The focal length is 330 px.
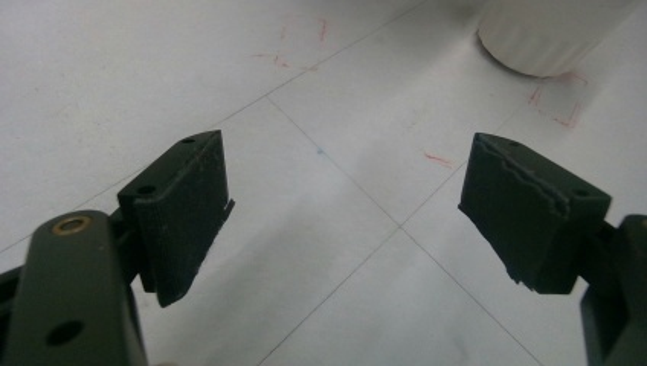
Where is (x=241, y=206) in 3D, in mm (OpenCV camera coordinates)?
(-35, 10, 141)

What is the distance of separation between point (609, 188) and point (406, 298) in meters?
0.12

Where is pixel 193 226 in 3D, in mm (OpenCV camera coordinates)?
(-34, 11, 85)

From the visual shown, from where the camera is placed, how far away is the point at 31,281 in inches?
2.19

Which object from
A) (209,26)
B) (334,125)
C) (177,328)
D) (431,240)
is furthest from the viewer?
(209,26)

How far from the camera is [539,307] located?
0.13 metres

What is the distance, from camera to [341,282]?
0.13 metres

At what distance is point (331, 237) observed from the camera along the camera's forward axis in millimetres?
139

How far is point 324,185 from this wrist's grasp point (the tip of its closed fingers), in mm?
43

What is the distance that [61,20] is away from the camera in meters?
0.18

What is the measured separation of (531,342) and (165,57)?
21.5cm

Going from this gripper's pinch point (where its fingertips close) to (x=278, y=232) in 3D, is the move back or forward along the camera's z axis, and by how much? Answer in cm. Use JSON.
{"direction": "forward", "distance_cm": 3.0}

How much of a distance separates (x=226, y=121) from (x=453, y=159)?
0.11 meters

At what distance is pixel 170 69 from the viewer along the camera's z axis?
171 millimetres

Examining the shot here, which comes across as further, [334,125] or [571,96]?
[571,96]

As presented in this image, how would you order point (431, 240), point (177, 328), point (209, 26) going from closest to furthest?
1. point (177, 328)
2. point (431, 240)
3. point (209, 26)

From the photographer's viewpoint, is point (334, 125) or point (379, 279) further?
point (334, 125)

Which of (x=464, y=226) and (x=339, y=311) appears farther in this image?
(x=464, y=226)

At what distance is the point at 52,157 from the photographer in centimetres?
14.2

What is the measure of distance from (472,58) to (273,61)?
0.12 m

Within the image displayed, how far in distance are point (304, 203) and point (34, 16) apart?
18.1cm

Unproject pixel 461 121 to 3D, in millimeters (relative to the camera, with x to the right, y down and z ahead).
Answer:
(73, -33, 176)

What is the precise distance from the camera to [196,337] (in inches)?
4.57

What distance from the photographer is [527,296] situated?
0.447ft

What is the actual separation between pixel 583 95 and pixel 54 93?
0.28 m

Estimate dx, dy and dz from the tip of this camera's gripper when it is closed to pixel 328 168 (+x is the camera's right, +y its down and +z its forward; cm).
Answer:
(-0.2, -0.2, 4.7)

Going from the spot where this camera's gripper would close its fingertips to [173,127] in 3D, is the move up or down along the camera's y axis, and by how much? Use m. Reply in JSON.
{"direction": "up", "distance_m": 0.022}
